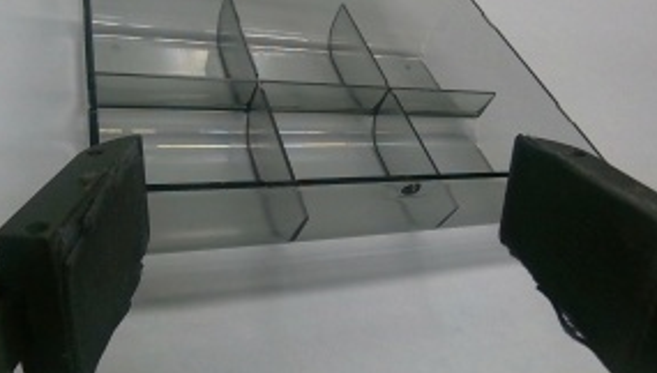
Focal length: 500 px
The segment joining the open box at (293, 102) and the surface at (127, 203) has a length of 128mm.
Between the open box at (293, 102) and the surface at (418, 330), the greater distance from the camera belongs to the open box at (293, 102).
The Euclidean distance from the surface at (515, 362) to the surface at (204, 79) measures 150mm.
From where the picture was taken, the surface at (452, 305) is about 189mm away.
